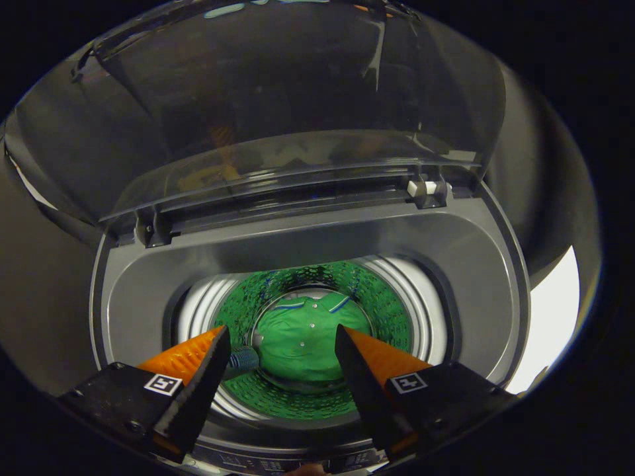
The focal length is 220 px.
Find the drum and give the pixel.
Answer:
[386,311]

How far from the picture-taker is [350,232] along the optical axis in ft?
0.504

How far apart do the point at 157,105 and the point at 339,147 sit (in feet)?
0.391

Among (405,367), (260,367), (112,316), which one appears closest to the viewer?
(405,367)

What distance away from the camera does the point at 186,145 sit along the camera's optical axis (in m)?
0.108

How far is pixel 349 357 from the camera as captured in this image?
0.115 m

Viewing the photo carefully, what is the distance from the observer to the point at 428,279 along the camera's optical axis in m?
0.181

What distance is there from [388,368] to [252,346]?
15.8 cm

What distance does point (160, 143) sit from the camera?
0.101 metres

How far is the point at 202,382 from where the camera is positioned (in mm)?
67

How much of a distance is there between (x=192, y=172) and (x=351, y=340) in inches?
6.55

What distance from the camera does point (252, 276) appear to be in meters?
0.215

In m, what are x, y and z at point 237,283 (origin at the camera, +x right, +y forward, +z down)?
(-0.084, 0.215, 0.055)

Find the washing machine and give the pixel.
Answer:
(313, 244)

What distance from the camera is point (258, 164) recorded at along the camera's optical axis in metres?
0.132

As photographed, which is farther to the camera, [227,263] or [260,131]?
[227,263]

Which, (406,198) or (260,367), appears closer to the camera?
(406,198)

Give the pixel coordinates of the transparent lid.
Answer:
(254,112)

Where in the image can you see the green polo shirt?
(305, 340)

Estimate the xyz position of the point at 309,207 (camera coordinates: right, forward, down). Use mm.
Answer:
(-6, 156, -25)

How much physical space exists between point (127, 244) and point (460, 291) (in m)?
0.304
